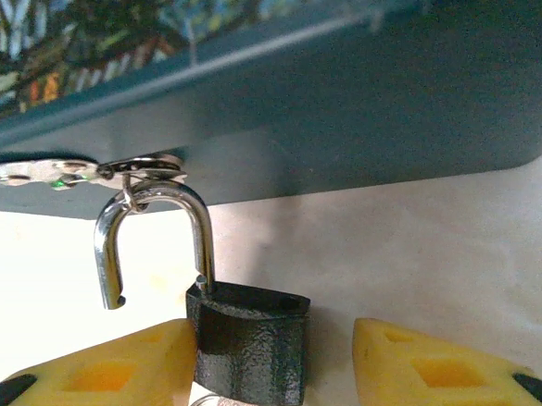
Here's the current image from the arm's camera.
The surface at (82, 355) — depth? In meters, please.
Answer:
approximately 0.071m
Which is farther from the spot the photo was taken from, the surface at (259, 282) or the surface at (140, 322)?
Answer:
the surface at (140, 322)
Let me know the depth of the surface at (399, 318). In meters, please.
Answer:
approximately 0.091m
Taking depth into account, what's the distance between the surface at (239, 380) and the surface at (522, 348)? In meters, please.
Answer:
approximately 0.063m
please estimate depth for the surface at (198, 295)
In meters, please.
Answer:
approximately 0.093m
